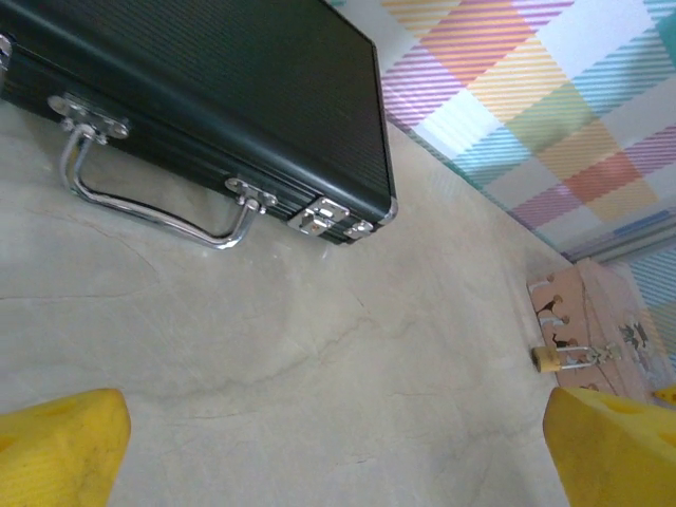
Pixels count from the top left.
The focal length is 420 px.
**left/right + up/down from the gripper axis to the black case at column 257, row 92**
left: 0.044 metres and up: 0.052 metres

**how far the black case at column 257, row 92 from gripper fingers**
0.202 metres

